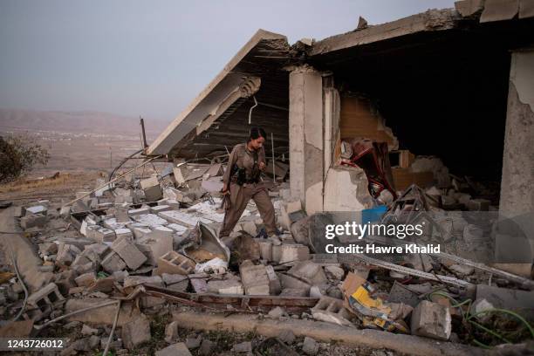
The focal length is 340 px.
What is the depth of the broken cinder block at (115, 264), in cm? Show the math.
Edge pixels: (107, 254), (122, 270)
Actual size ≈ 28.7 cm
Apparent size = √((122 − 107)² + (270 − 254)²) = 22 px
Distance from the camera = focal length × actual size ÷ apparent size = 340 × 28.7 ÷ 22 = 443.5 cm
